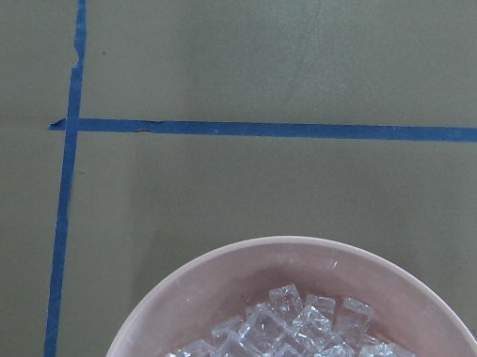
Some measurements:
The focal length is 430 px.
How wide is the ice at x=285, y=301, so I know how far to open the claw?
Roughly 2.0 cm.

